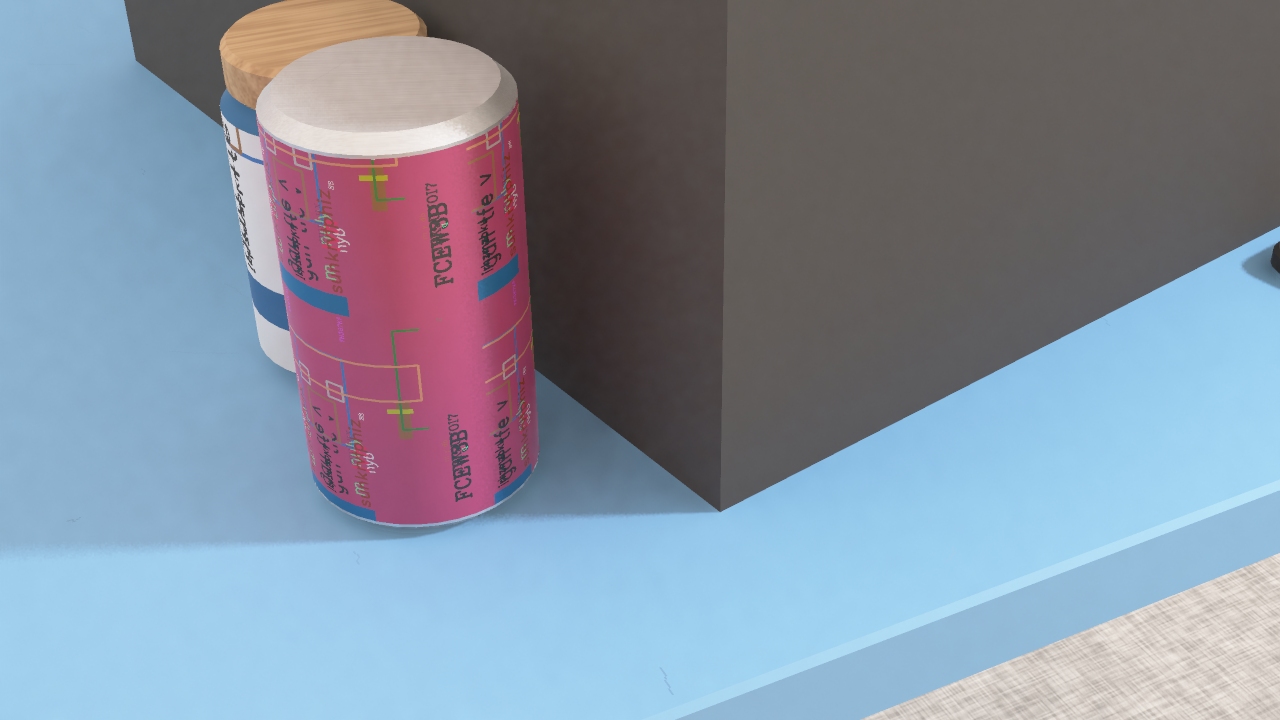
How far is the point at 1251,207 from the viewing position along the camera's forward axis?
1.925ft

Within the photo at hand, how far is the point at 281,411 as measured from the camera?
52.0 cm

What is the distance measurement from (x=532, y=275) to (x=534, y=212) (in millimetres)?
23

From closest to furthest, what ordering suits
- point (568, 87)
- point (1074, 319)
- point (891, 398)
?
point (568, 87) → point (891, 398) → point (1074, 319)

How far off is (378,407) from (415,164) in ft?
0.24

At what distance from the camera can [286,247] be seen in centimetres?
43.2

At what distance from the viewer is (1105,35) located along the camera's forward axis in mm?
489

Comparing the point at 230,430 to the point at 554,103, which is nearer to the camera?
the point at 554,103

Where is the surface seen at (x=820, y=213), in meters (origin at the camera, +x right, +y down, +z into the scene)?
(0.047, -0.039, 0.446)

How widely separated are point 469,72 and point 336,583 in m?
0.14

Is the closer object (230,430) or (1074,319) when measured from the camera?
(230,430)

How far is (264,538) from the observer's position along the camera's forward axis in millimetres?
470

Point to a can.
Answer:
(405, 275)

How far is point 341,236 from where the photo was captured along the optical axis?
0.42m

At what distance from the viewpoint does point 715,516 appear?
47.5 cm

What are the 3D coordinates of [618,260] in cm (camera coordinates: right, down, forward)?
(-0.6, -2.8, 47.2)

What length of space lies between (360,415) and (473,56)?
9.9cm

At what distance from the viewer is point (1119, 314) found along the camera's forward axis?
55.9 cm
